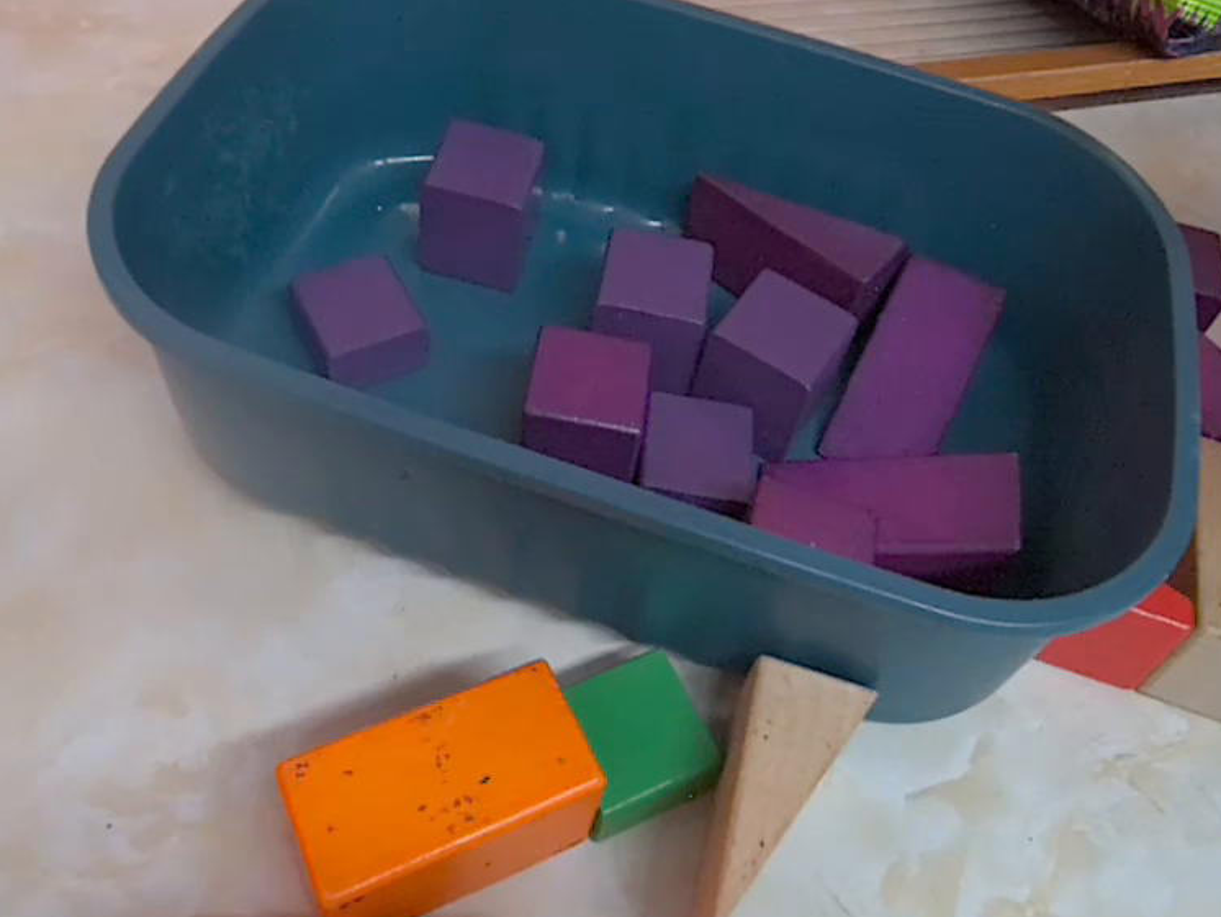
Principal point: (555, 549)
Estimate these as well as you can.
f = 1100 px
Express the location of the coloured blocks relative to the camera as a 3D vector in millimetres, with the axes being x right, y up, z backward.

-21, -47, -212

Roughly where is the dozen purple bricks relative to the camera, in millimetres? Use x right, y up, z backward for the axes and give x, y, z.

60, 44, -284

